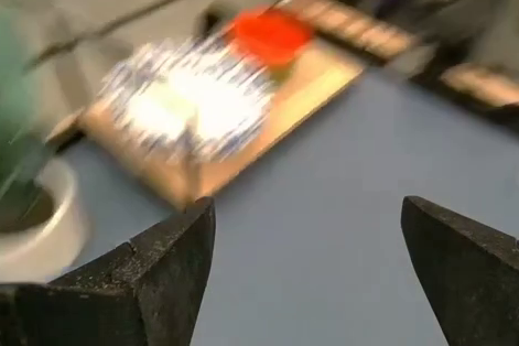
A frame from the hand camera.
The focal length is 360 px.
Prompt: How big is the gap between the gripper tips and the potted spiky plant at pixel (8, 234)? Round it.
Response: approx. 31 cm

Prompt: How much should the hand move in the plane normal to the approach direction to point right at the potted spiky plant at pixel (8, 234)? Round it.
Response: left by 24 cm; down by 11 cm

